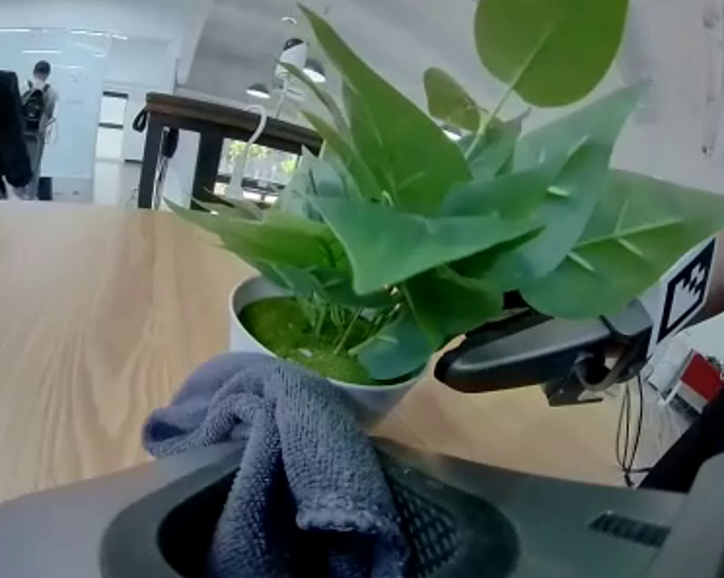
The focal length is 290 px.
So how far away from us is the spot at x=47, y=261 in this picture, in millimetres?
Approximately 227 millimetres.
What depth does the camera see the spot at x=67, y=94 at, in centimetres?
About 217.6 centimetres from the camera.
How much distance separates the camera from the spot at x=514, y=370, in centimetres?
The spot at x=514, y=370 sits about 14.4 centimetres away.
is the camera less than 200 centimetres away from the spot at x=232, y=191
Yes.
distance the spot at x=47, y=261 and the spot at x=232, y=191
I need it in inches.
That's roughly 22.4 inches.
